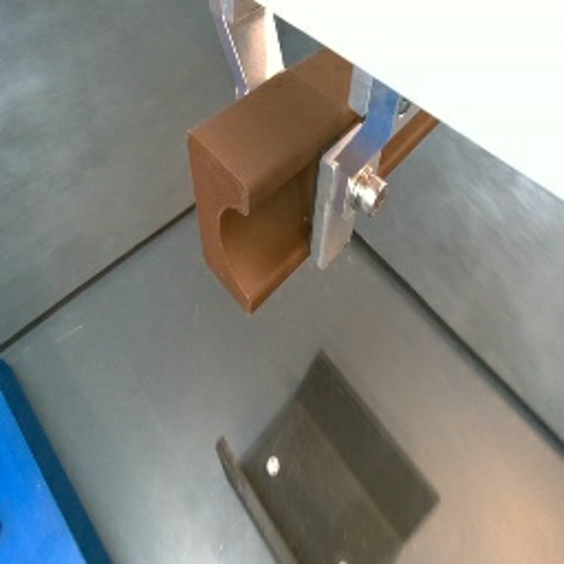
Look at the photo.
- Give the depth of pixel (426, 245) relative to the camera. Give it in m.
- 0.345m.
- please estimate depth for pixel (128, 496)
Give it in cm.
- Depth: 27.4cm.
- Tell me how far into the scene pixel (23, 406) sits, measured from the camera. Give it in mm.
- Somewhere near 285mm.
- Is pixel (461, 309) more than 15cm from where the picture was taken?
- Yes
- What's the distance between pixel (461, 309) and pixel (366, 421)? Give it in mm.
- I'd say 135mm.
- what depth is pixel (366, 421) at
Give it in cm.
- Around 27.3cm.
